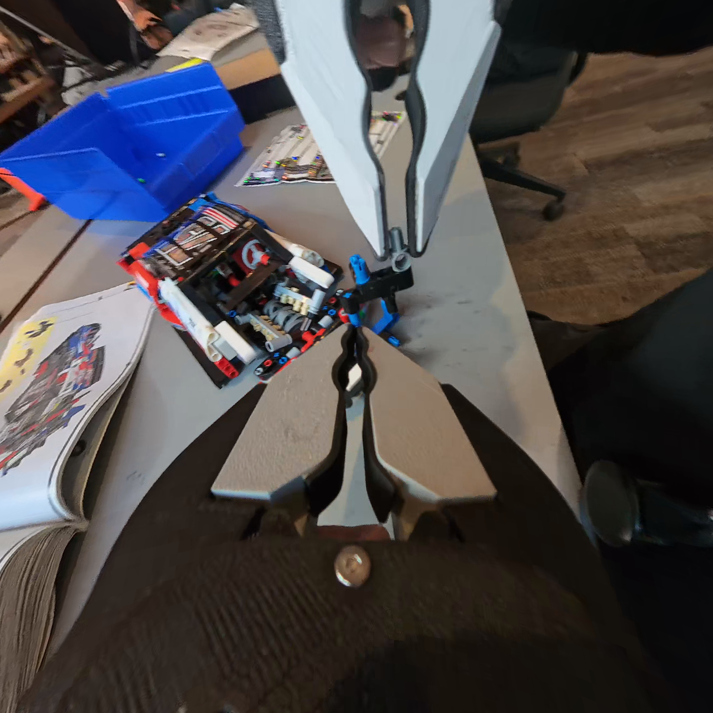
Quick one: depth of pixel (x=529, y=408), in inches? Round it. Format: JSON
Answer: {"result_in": 7}
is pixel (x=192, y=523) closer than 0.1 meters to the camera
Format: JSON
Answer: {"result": true}
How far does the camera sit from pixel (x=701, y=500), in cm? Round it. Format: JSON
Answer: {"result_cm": 10}
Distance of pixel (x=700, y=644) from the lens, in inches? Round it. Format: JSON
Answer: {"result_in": 4}
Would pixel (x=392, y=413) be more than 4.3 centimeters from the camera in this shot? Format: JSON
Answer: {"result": true}
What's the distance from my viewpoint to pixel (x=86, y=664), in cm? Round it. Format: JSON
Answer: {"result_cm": 4}
